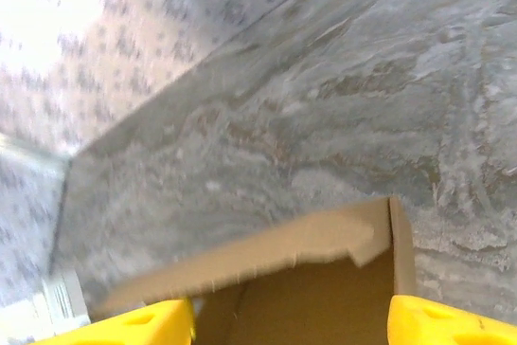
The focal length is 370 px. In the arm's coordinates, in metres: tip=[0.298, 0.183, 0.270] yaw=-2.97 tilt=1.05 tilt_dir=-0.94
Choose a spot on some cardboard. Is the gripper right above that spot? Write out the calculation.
Cardboard: at (295, 295)
Where the gripper would land: (494, 337)
Error right in the image ≈ -0.163 m
Error up in the image ≈ 0.044 m
Image right, in the arm's axes = (cos(yaw), sin(yaw)) = (cos(-2.97), sin(-2.97)) = (-0.985, -0.171)
Image up, in the arm's axes = (-sin(yaw), cos(yaw)) = (0.171, -0.985)
Move = error right · image right + error up · image up = -0.163 · (-0.985, -0.171) + 0.044 · (0.171, -0.985) = (0.168, -0.015) m
Goal = tip + move = (0.298, 0.183) + (0.168, -0.015) = (0.466, 0.168) m
Length of the move = √(0.168² + (-0.015)²) = 0.169 m
Lined up (within 0.02 m)? 0.169 ≥ 0.02, so no
